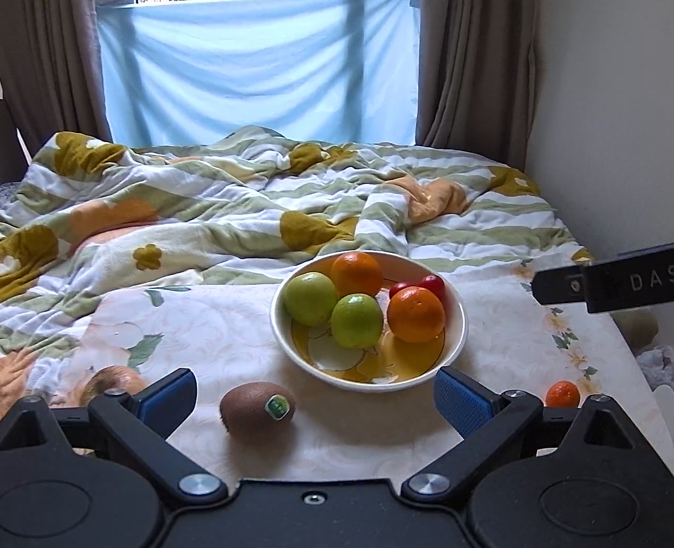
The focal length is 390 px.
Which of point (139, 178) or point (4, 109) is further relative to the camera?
point (4, 109)

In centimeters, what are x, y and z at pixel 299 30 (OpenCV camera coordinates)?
(-13.2, -94.3, 128.9)

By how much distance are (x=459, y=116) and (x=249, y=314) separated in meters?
1.28

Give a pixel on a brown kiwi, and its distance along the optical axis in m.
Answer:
(258, 408), 0.287 m

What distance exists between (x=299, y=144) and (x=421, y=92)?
53.6cm

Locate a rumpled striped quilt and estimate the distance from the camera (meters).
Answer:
(221, 211), 0.915 meters

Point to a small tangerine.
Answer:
[563, 393]

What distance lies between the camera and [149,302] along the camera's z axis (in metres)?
0.43

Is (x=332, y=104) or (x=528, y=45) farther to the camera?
(x=332, y=104)

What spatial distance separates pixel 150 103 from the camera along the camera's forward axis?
4.552ft

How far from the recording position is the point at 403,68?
1423 mm

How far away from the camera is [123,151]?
949 millimetres

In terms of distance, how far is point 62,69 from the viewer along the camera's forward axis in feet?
3.44

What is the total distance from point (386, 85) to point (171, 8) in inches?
36.54

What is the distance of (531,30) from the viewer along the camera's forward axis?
109.3cm

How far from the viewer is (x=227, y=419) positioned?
0.936 ft

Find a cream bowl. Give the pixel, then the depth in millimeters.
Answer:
(458,331), 369 millimeters

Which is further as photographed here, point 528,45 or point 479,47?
point 479,47

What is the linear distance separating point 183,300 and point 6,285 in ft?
2.20

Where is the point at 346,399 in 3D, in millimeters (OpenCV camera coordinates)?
(9, 113, 340)

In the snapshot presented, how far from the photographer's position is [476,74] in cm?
127.6
